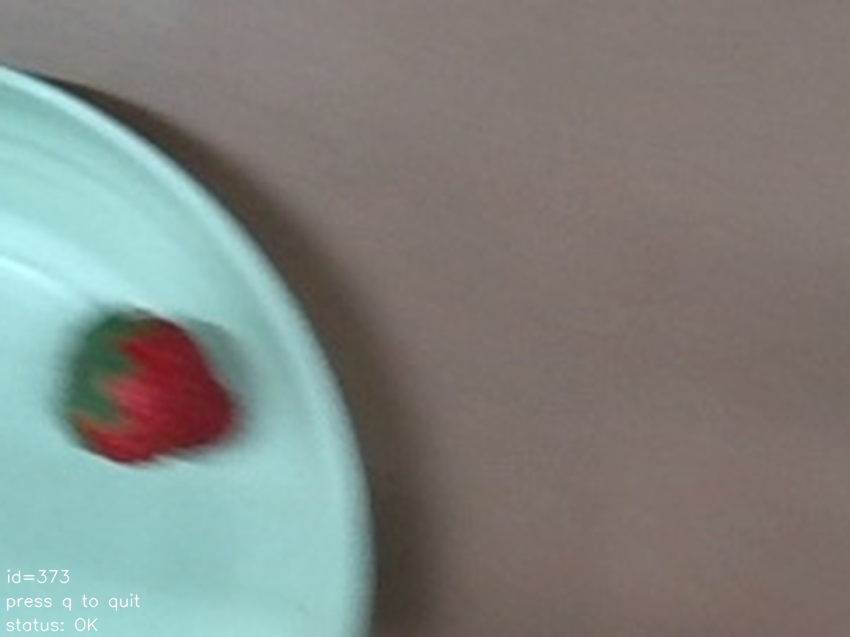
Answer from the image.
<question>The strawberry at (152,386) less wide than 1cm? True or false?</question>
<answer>False.</answer>
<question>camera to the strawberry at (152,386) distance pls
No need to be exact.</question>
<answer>Its depth is about 26cm.</answer>
